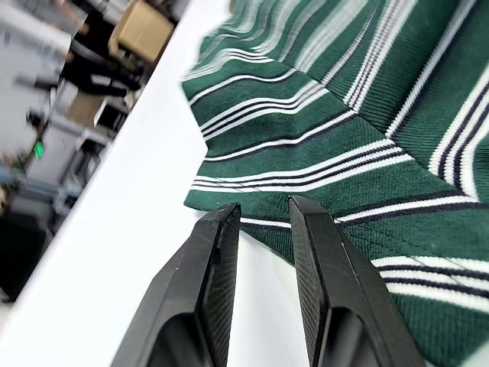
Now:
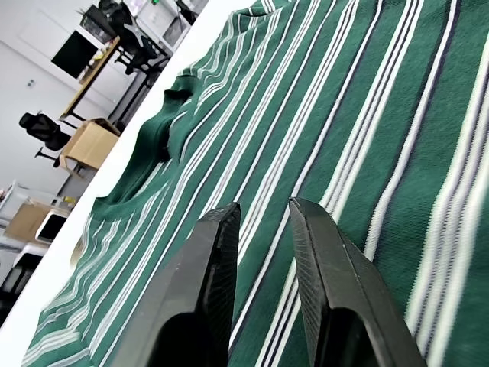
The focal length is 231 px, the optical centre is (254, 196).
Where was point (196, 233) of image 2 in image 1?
on the gripper
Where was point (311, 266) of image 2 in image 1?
on the gripper
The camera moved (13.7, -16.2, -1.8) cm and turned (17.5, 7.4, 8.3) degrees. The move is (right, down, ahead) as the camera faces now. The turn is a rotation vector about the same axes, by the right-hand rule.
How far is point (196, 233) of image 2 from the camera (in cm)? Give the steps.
Same point in image 1: it moves with the camera, so can't triangulate
Depth by eye ≈ 7.0 cm
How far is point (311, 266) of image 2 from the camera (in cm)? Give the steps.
Same point in image 1: it moves with the camera, so can't triangulate
Depth by eye ≈ 6.3 cm
